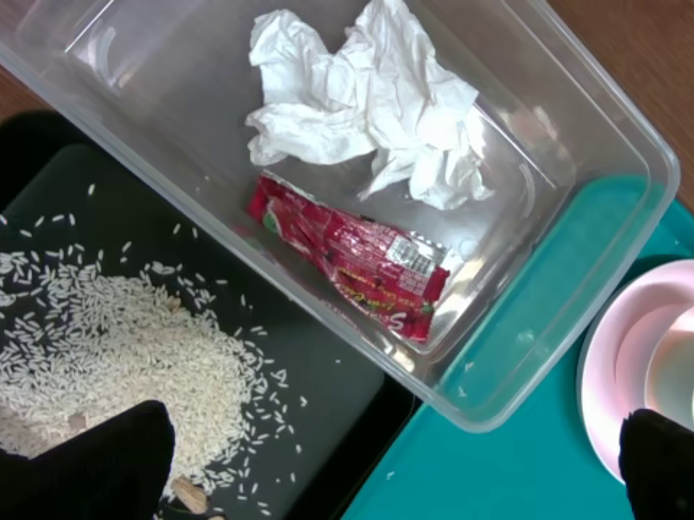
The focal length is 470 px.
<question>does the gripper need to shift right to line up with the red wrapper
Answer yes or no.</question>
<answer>no</answer>
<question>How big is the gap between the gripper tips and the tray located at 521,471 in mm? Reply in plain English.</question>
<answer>It measures 303 millimeters.</answer>
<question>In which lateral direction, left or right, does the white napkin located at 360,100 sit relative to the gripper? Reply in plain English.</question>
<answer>Going by the photo, left.</answer>
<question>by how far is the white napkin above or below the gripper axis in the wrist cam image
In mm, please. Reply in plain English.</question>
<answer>The white napkin is 38 millimeters up.</answer>
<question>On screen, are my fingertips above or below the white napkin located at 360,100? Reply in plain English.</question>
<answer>In the frame, the fingertips are below the white napkin located at 360,100.</answer>
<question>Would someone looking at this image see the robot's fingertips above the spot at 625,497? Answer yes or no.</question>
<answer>Yes.</answer>
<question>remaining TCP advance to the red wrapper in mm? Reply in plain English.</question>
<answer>About 203 millimeters along the axis.</answer>
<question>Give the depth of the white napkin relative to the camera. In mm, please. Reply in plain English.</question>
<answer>Estimated at 262 millimeters.</answer>
